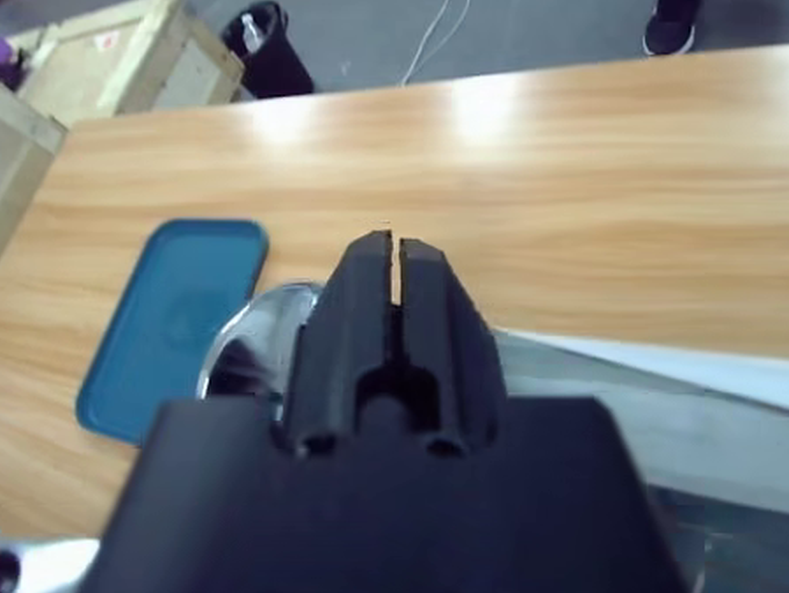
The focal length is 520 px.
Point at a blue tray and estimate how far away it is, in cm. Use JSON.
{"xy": [194, 278], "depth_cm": 54.2}
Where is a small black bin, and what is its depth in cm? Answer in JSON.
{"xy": [275, 71], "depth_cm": 160.7}
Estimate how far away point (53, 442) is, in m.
0.529
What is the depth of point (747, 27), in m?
1.231
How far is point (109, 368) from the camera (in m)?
0.537
